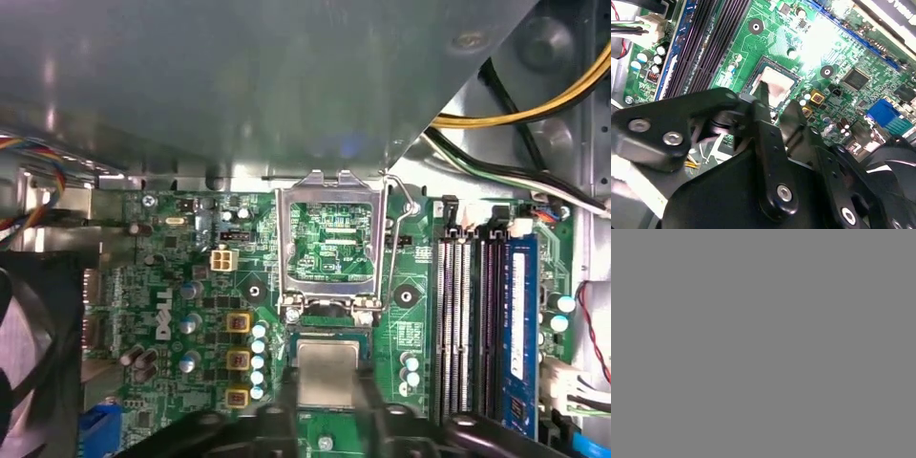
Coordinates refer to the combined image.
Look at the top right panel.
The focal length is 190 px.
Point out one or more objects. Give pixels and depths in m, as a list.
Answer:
- cpu (778,85): 0.172 m

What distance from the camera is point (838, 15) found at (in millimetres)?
119

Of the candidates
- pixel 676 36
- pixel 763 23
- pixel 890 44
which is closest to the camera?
pixel 890 44

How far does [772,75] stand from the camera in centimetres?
16.8

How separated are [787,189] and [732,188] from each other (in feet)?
0.063

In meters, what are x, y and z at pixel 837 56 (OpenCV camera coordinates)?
(0.066, -0.049, 0.165)

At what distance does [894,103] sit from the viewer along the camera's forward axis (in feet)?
0.627

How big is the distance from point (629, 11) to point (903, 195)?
24.4 centimetres

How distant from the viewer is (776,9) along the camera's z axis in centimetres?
14.3

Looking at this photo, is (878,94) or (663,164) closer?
(663,164)

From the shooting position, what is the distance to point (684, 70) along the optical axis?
0.531ft

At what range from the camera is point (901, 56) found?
0.106 metres

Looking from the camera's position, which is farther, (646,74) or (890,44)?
(646,74)

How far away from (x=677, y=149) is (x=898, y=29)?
0.109 meters

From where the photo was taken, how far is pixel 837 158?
115 millimetres

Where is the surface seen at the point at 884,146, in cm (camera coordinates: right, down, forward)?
(10.0, 2.7, 15.3)

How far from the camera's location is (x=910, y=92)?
171mm

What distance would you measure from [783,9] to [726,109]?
0.304 feet
